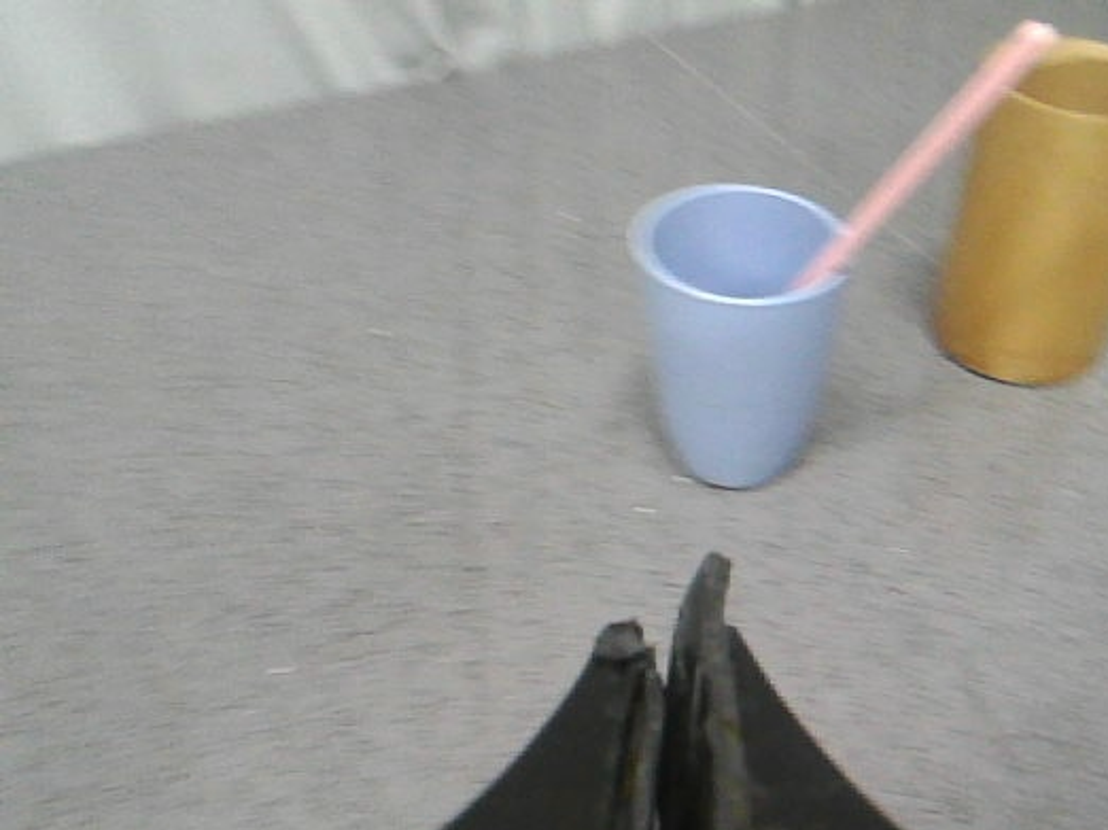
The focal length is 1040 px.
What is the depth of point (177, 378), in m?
0.486
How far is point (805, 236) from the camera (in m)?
0.407
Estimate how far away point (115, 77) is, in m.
0.627
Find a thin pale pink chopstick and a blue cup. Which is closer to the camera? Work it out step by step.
Thin pale pink chopstick: pixel (1030, 41), depth ~ 28.6 cm
Blue cup: pixel (718, 249), depth ~ 42.3 cm
Comparison: 28.6 < 42.3
Closer to the camera: thin pale pink chopstick
